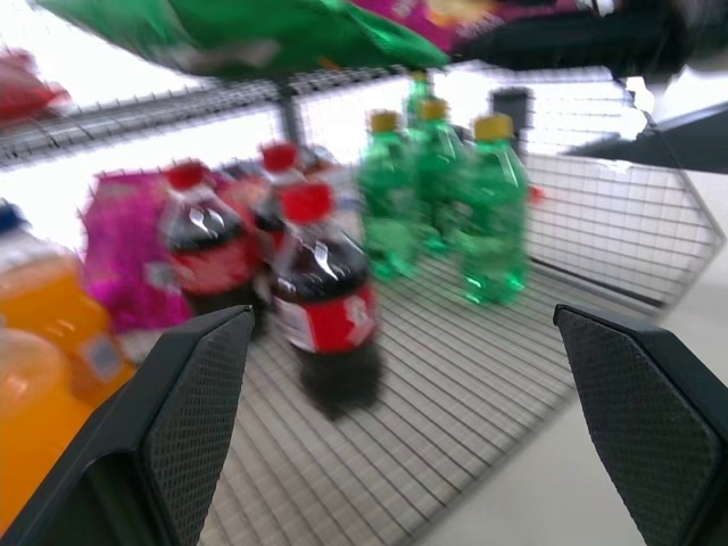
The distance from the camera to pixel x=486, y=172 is 34.8 centimeters.
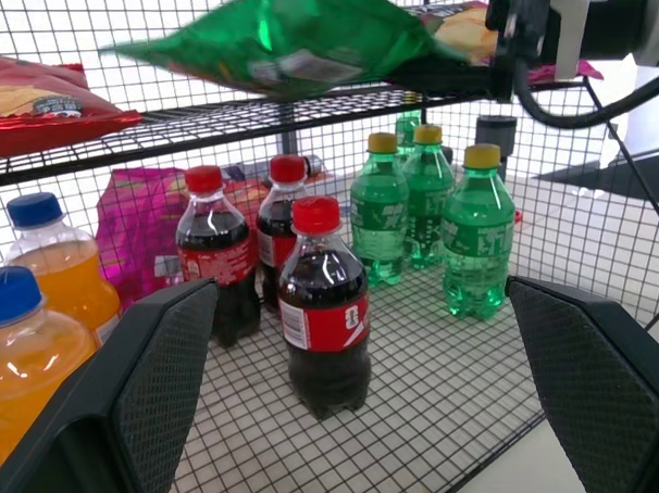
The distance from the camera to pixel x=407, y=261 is 49.5 centimeters.
